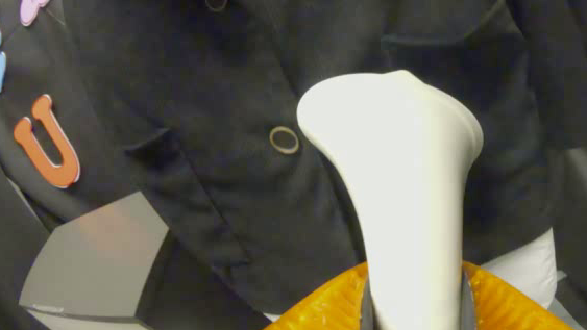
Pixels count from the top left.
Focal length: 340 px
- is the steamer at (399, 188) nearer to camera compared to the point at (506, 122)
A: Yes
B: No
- A
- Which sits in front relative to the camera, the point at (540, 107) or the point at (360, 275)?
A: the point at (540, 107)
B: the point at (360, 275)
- B
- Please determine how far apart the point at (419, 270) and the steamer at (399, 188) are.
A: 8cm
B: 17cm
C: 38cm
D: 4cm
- D
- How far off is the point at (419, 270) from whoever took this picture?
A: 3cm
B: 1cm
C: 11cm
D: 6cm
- C
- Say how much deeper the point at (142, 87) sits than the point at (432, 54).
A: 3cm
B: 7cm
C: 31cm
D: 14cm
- B
